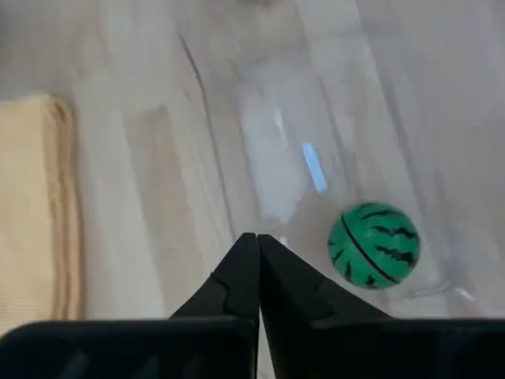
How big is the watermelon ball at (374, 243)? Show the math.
True size ≈ 5.9 cm
Edges: (374, 202), (374, 287)
Size in the image = 287 - 202 = 85 px
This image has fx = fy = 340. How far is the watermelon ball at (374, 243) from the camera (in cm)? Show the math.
Distance from the camera = focal length × true size / size in the image = 340 × 5.9 / 85 = 23.6 cm
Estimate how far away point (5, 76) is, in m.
0.369
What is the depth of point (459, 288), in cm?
26.2
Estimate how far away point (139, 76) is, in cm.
33.1
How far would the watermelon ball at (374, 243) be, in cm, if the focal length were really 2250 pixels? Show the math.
Distance from the camera = focal length × true size / size in the image = 2250 × 5.9 / 85 = 156.2 cm
